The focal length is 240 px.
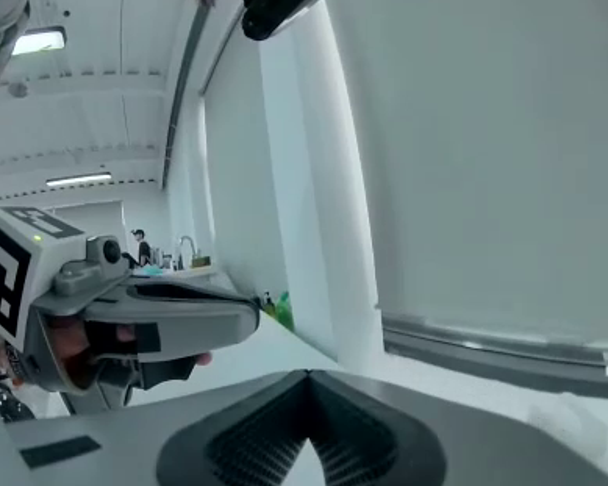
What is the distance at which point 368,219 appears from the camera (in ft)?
2.161

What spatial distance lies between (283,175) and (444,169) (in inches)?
17.35

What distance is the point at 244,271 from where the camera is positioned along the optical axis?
4.972 feet

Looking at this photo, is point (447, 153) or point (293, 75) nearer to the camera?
point (447, 153)

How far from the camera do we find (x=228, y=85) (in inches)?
54.92

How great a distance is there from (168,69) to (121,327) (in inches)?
109.72

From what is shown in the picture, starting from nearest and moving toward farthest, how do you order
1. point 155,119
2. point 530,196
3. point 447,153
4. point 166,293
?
point 166,293 → point 530,196 → point 447,153 → point 155,119

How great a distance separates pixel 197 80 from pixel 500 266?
251.3 centimetres

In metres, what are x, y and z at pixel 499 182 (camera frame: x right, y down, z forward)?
(0.366, -0.117, 0.360)

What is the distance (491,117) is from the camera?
0.347 meters

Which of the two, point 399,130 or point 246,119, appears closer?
point 399,130

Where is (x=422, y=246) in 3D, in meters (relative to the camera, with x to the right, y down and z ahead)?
(0.281, 0.007, 0.521)

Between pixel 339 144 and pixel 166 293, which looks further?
pixel 339 144

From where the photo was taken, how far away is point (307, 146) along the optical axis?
58.8 centimetres

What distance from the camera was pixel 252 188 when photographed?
123.8 centimetres

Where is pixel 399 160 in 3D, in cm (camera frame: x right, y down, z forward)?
(23.6, -20.8, 54.5)

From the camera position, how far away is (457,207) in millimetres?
441

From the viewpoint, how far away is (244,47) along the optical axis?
1137mm

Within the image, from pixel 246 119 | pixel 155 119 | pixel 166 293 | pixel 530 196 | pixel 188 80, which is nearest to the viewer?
pixel 166 293

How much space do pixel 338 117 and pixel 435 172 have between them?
325 mm

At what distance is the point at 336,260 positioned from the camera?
24.05 inches

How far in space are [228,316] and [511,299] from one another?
49.1 centimetres

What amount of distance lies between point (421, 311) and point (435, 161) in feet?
1.171
